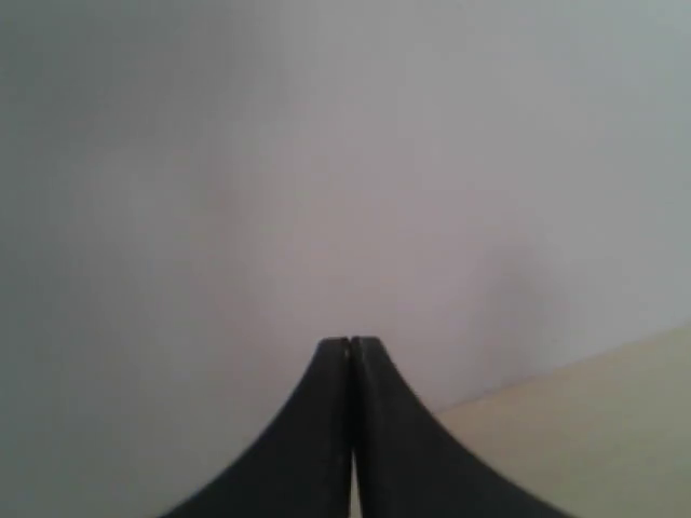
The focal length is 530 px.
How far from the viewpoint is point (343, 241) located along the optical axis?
681 millimetres

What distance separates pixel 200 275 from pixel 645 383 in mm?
559

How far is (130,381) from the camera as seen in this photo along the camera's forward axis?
0.629 metres

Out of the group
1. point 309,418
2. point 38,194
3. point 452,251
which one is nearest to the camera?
point 309,418

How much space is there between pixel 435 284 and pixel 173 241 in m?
0.343

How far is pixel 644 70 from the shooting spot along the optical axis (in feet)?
2.568

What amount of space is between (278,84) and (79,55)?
215mm

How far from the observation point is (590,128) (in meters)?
0.767

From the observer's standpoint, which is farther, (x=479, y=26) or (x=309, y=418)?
(x=479, y=26)

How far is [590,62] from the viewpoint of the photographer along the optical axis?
758 mm

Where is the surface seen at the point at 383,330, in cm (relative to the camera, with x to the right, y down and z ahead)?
(5.3, 12.7, 70.4)

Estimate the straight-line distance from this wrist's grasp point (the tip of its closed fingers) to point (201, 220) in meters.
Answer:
0.543

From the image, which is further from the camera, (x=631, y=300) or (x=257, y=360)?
(x=631, y=300)

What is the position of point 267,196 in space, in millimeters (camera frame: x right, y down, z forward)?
(-94, -47, 651)

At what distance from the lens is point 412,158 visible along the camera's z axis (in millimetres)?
698

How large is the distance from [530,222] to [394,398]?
28.06 inches

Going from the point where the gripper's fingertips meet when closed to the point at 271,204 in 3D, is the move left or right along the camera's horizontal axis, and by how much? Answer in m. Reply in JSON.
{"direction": "left", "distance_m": 0.090}

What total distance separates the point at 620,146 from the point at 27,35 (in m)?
0.770

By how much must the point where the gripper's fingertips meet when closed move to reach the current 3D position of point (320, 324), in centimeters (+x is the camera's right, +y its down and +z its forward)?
(-3.2, 8.3, 56.1)

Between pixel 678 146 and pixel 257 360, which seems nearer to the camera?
pixel 257 360

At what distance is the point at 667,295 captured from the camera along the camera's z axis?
81.6 cm

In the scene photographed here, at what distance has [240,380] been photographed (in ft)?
2.169

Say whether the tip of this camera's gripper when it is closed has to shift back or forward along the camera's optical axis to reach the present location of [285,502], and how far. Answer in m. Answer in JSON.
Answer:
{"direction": "back", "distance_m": 0.059}

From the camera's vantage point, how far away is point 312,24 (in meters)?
0.644

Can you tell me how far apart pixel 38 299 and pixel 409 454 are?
2.065 feet

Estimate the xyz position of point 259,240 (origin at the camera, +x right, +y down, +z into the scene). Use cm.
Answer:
(-10.3, 0.6, 65.3)

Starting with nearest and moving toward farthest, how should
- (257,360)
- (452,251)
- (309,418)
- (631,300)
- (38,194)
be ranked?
1. (309,418)
2. (38,194)
3. (257,360)
4. (452,251)
5. (631,300)
